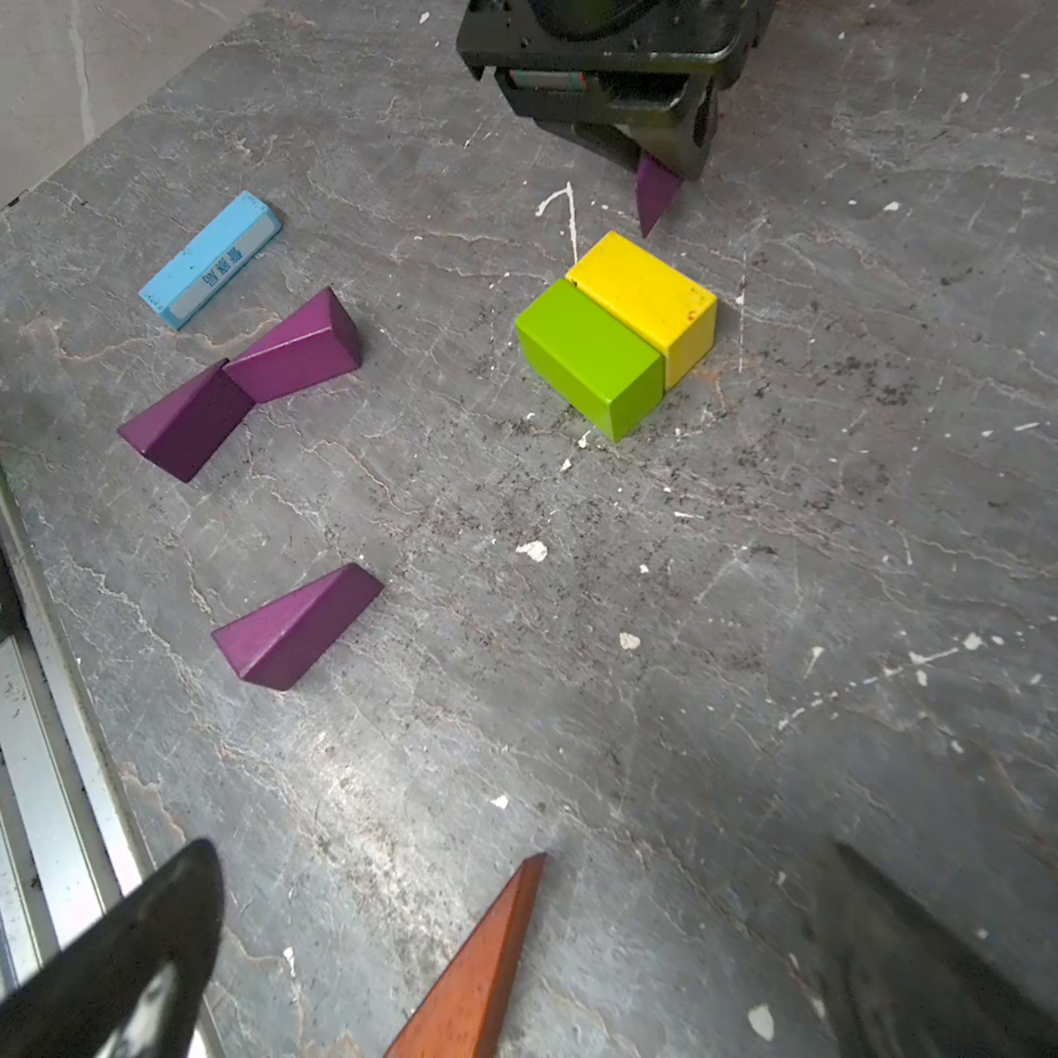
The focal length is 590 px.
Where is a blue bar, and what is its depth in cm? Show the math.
Position in the image: (208, 259)
Endpoints: (156, 313), (267, 204)
Size in pixels = sqrt((267 - 156)**2 + (313 - 204)**2) = 156 px
Physical size ~ 8.6 cm
Depth = focal length * physical size / size in pixels = 590 * 8.6 / 156 = 32.5 cm
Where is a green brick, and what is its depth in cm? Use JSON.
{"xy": [592, 358], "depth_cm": 23.8}
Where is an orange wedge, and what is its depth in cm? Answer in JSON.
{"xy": [480, 962], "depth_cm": 17.0}
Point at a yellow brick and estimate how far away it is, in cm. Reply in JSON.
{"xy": [644, 287], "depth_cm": 24.3}
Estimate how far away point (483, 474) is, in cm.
26.4
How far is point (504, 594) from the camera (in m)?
0.242
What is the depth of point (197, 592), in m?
0.275
